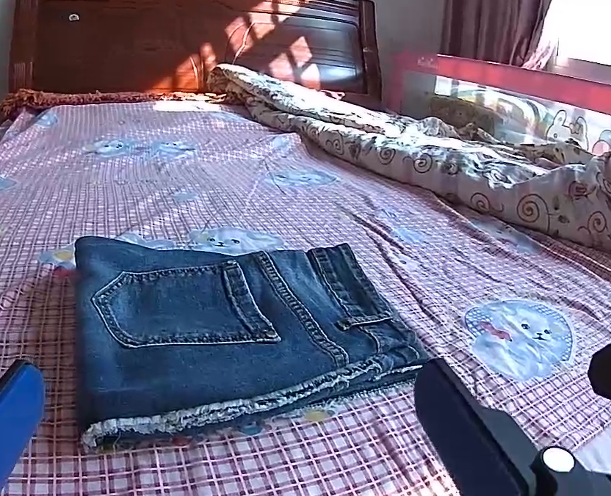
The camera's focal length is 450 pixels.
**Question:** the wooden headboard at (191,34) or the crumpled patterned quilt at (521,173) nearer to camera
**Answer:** The crumpled patterned quilt.

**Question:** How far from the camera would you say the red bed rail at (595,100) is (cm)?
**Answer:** About 119.6 cm.

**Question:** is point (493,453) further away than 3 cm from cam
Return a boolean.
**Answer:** True

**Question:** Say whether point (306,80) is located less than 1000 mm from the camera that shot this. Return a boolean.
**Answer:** False

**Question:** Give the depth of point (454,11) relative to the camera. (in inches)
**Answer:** About 91.4 in.

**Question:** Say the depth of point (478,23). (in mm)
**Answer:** About 2189 mm.

